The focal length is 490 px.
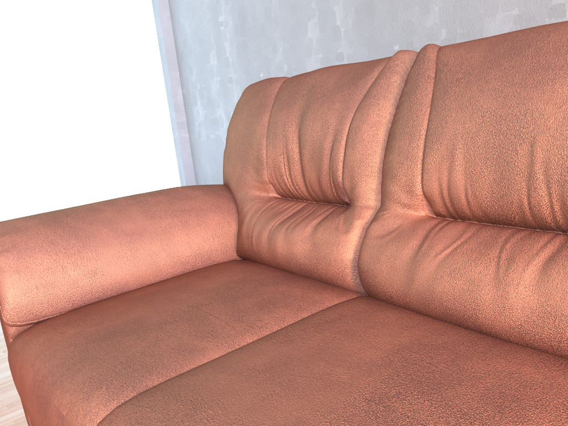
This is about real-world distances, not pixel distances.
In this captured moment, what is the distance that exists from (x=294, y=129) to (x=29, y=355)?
2.70ft

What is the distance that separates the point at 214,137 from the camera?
3.65m

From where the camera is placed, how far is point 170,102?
3.90 meters

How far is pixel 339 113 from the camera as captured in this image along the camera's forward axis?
1.20 metres

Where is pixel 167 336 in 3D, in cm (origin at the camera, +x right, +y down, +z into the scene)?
(-23, 24, 96)

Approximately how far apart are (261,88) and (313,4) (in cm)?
126

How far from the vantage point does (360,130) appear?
1.13 metres

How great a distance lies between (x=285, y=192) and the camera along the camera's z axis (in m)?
1.41

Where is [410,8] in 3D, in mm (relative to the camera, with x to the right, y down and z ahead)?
(545, -885, 2124)

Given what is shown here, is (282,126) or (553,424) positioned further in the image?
(282,126)

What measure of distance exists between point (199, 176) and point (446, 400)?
11.4ft

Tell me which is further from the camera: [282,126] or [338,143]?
[282,126]

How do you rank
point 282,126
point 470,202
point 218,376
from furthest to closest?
point 282,126 → point 470,202 → point 218,376

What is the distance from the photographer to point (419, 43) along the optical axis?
2129 millimetres

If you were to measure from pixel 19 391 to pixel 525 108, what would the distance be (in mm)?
1172

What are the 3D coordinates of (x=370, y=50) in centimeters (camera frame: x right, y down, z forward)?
(41, -77, 234)

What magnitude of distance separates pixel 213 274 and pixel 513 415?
2.78ft

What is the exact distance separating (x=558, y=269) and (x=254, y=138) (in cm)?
92

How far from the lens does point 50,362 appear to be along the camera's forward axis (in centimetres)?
95

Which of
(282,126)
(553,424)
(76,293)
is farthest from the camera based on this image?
(282,126)

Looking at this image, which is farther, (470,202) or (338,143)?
(338,143)

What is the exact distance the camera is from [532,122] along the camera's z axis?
0.81 m

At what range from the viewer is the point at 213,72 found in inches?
137
